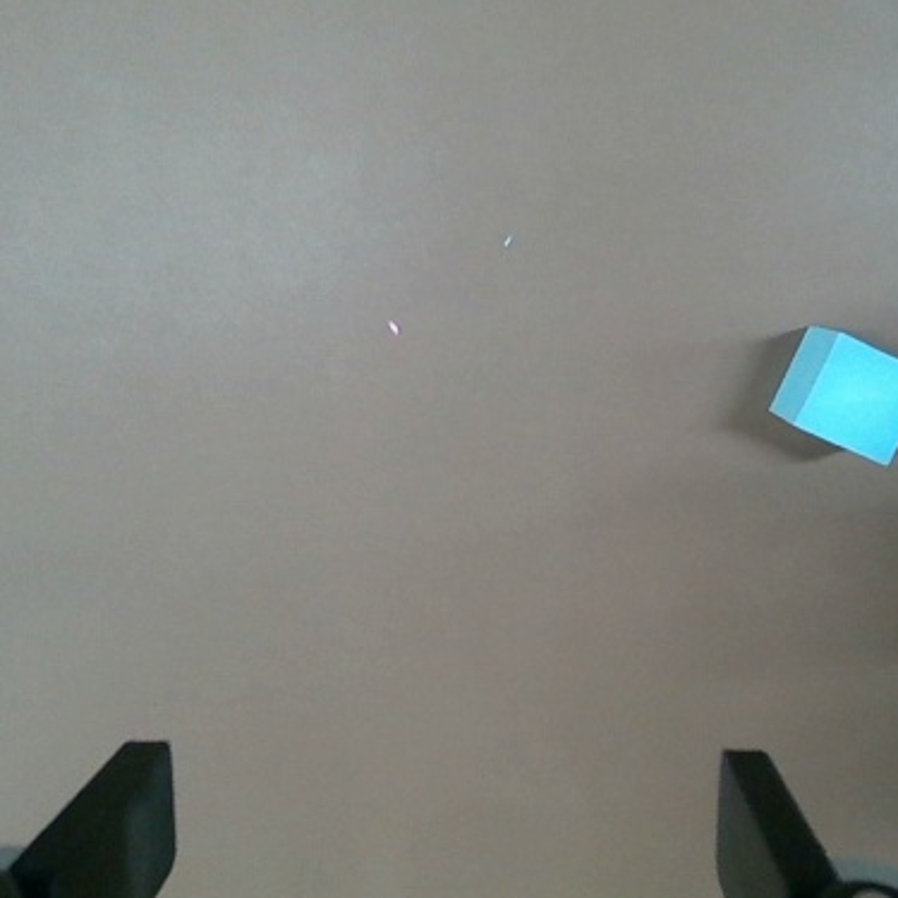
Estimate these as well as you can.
For the fingertips to be even with the light blue block @ <846, 393>, the arm must advance 14.7 in.
From the hand camera's perspective, the light blue block @ <846, 393> is offset from the gripper centerline by 2.4 in up.
The side-to-side move that centers the gripper on the light blue block @ <846, 393> is 8.1 in right.
